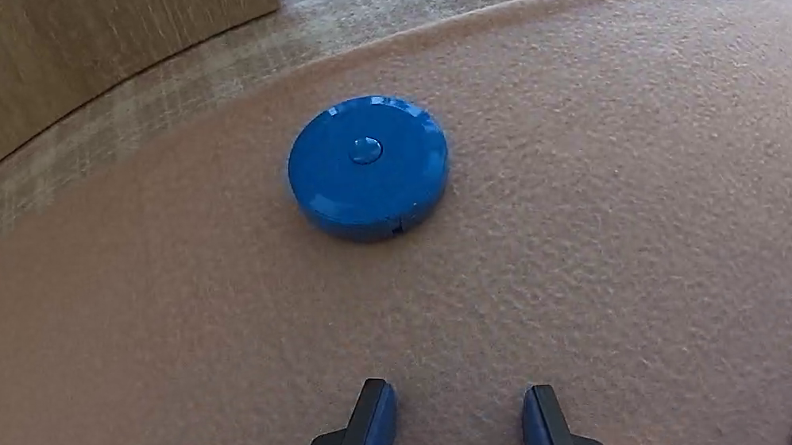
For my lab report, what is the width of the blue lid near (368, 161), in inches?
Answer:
The width of the blue lid near (368, 161) is 2 in.
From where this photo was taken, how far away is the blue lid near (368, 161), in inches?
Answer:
Measured from the camera, the blue lid near (368, 161) is 6 in away.
